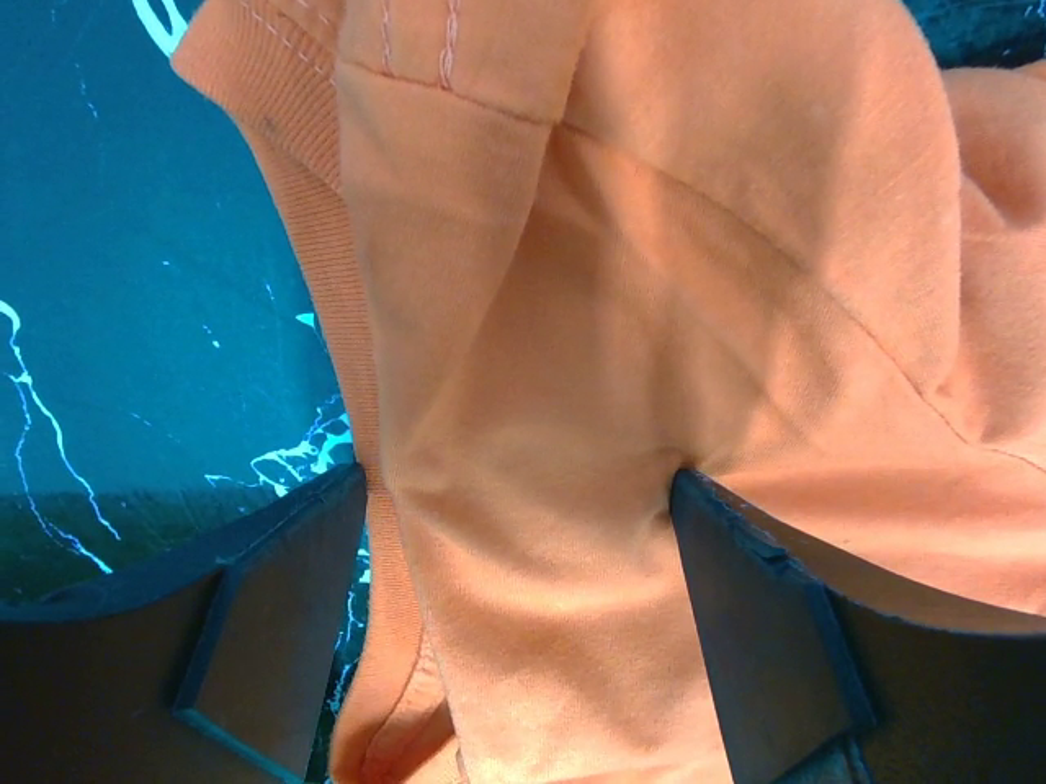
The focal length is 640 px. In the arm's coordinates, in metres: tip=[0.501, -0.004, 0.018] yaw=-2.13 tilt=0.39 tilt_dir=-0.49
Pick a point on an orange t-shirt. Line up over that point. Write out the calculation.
Orange t-shirt: at (618, 244)
Spot straight below the gripper: (517, 480)
Gap right in the image ≈ 0.018 m
Gap up in the image ≈ 0.057 m
Image right, in the arm's axes = (cos(yaw), sin(yaw)) = (cos(-2.13), sin(-2.13)) = (-0.531, -0.848)
Image up, in the arm's axes = (-sin(yaw), cos(yaw)) = (0.848, -0.531)
Move = gap right × image right + gap up × image up = 0.018 × (-0.531, -0.848) + 0.057 × (0.848, -0.531) = (0.039, -0.046) m
Target = tip + move = (0.501, -0.004) + (0.039, -0.046) = (0.540, -0.050) m
Length of the move = √(0.039² + (-0.046)²) = 0.060 m
Lined up already (within 0.02 m)? 0.060 ≥ 0.02, so no
